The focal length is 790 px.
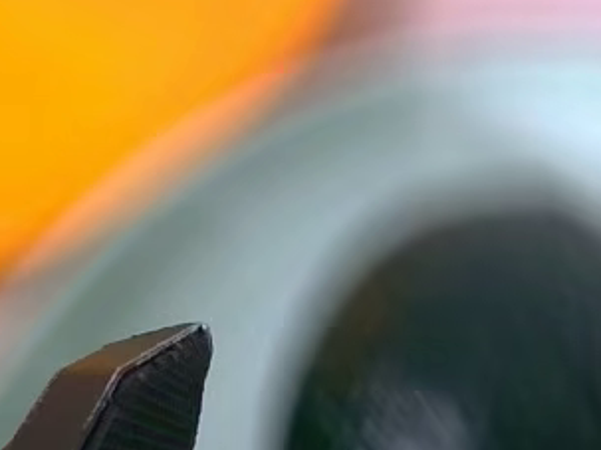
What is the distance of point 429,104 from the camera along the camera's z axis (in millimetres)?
155

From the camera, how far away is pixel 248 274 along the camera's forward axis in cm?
14.1

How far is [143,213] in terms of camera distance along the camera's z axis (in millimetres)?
150

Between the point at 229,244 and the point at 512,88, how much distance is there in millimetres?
65

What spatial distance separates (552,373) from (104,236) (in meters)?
0.091

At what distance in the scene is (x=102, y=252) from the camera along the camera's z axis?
0.147 m

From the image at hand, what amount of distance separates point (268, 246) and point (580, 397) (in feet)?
0.233

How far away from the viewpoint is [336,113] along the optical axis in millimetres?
152

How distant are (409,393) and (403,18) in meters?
0.117

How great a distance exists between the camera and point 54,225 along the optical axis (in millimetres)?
152

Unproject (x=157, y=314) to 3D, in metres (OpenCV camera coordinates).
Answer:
(-0.025, 0.016, 0.141)

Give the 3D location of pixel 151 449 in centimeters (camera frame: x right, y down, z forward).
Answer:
(-1.5, 2.3, 8.2)

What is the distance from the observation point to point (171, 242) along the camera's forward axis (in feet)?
0.473

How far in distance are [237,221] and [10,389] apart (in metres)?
0.049

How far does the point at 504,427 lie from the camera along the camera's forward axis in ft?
0.266

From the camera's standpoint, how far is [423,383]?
0.082 metres

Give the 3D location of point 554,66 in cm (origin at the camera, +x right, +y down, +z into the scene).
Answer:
(5.1, -3.2, 15.6)
